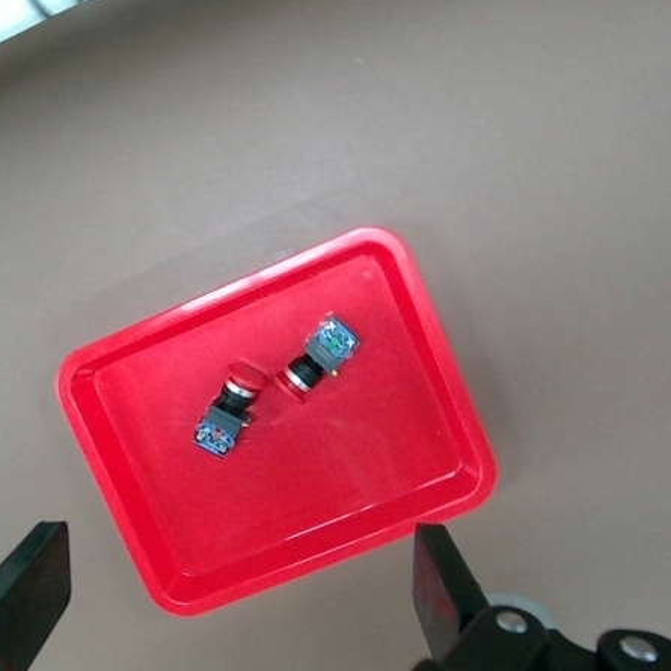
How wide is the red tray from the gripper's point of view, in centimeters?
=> 32.7
